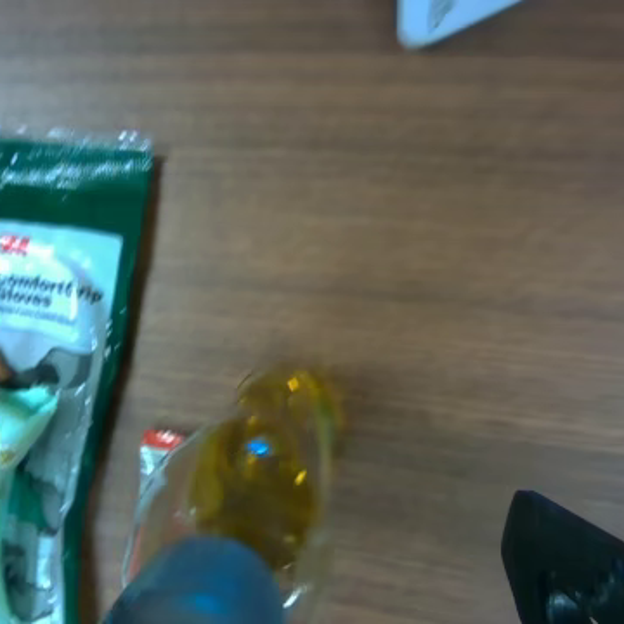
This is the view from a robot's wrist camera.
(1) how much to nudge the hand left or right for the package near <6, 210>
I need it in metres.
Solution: Should be 0.108 meters to the left.
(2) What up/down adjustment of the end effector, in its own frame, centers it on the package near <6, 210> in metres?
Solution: A correction of 0.008 meters up.
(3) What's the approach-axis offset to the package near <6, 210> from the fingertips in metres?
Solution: Still 0.173 meters.
